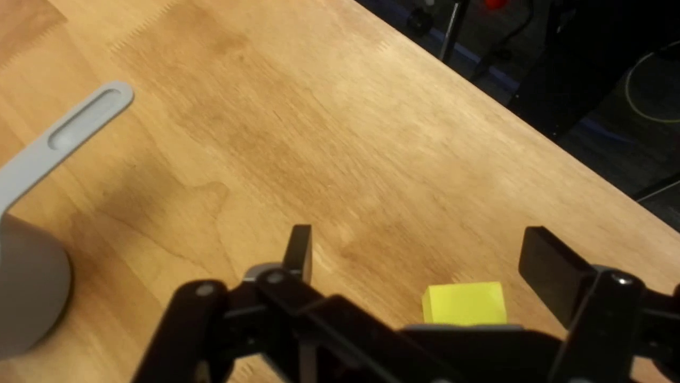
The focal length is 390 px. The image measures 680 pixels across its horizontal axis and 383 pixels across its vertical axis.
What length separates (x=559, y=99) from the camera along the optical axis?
1.438 feet

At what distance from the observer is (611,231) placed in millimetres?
216

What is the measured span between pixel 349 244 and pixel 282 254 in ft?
0.13

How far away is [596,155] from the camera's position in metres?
0.98

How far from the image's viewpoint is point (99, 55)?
0.27 meters

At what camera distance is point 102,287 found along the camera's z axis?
0.22 m

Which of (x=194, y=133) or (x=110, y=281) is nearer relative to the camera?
(x=110, y=281)

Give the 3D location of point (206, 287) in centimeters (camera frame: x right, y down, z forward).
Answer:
(-3.6, 2.6, 10.6)

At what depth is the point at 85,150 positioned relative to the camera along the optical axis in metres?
0.25

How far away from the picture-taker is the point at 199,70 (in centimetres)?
26.6

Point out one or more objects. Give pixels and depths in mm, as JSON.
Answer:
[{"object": "cup", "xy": [30, 288], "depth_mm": 189}, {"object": "block", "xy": [466, 305], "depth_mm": 181}]

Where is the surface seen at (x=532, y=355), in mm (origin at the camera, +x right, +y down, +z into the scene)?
(43, 36, 86)

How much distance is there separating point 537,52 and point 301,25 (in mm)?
1091

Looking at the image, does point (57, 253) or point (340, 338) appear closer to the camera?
point (340, 338)

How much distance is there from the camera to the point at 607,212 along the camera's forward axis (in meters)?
0.22

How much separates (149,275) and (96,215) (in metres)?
0.05

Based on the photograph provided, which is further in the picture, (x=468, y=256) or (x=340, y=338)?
(x=468, y=256)

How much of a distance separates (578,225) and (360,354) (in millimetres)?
190
